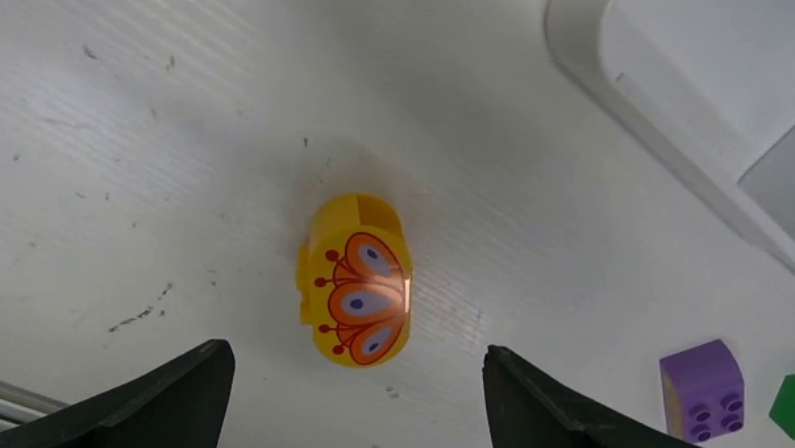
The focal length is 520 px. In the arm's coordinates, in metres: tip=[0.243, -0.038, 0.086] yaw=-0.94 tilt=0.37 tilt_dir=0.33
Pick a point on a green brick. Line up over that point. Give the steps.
Green brick: at (782, 413)
Where the gripper would land: (344, 279)
Gap right in the picture ≈ 0.243 m
Gap up in the picture ≈ -0.111 m
Picture right, in the arm's axes = (cos(yaw), sin(yaw)) = (cos(-0.94), sin(-0.94)) = (0.590, -0.808)
Picture up, in the arm's axes = (-sin(yaw), cos(yaw)) = (0.808, 0.590)
Move = gap right · picture right + gap up · picture up = 0.243 · (0.590, -0.808) + (-0.111) · (0.808, 0.590) = (0.054, -0.262) m
Goal = tip + move = (0.243, -0.038) + (0.054, -0.262) = (0.297, -0.300) m
Distance to move = √(0.054² + (-0.262)²) = 0.268 m
Lined up before moving (within 0.02 m)? 0.268 ≥ 0.02, so no
